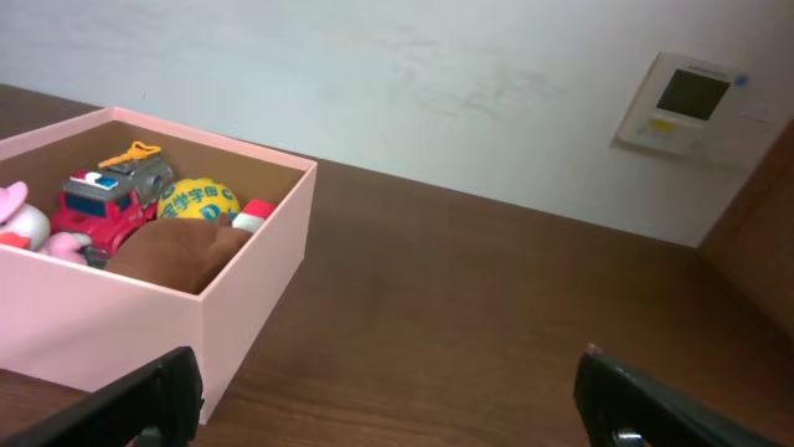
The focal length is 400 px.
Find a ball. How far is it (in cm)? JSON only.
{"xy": [196, 199], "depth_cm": 32.5}
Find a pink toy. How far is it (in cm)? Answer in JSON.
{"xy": [22, 221], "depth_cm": 23.4}
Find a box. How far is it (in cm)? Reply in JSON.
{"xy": [89, 320], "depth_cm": 20.3}
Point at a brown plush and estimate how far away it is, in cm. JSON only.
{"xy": [178, 252], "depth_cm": 25.3}
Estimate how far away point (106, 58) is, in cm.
56.0
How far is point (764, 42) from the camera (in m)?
0.520
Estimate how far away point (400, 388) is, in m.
0.296
